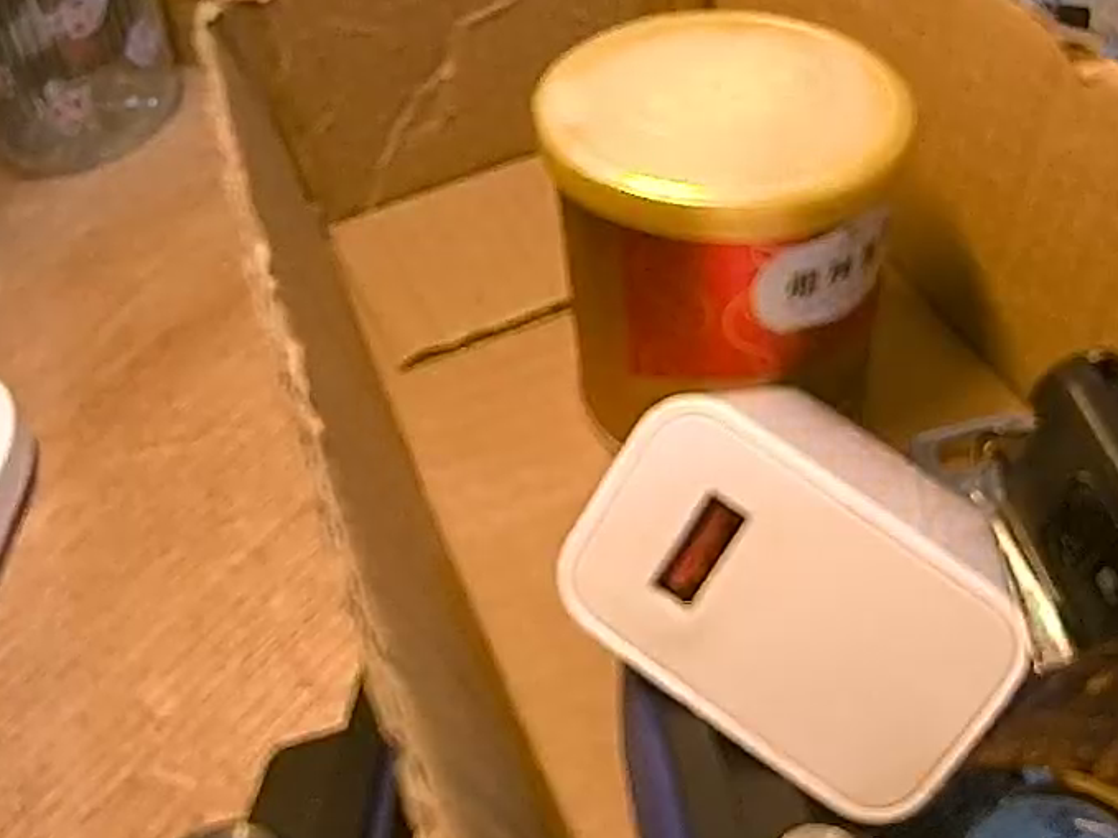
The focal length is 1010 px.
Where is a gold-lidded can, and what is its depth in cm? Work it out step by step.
Position in the image: (726, 153)
Opposite edges: (565, 234), (884, 201)
Size in the image = √((884 - 565)² + (234 - 201)²) = 321 px
True size ≈ 4.5 cm
Distance from the camera = focal length × true size / size in the image = 1010 × 4.5 / 321 = 14.2 cm
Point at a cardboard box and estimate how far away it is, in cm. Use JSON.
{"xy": [1018, 221], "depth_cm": 16.1}
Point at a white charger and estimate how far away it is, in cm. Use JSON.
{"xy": [753, 555], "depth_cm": 9.7}
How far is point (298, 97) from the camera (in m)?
0.211
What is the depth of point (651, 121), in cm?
13.7
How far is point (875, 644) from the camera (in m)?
0.092
